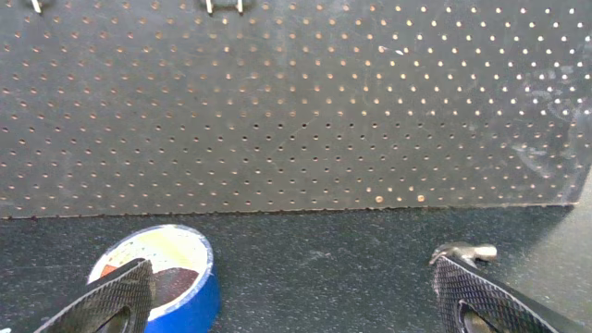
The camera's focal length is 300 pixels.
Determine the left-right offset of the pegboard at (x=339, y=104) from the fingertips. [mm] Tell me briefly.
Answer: From here, 43 millimetres to the right.
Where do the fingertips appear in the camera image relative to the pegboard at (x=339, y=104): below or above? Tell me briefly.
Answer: The fingertips appear below the pegboard at (x=339, y=104) in the camera image.
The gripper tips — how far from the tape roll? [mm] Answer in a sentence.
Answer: I estimate 203 millimetres.
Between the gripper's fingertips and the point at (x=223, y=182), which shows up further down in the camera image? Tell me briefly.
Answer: In the camera image, the gripper's fingertips appear further down.
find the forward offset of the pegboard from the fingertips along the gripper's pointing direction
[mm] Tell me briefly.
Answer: 240 millimetres more.
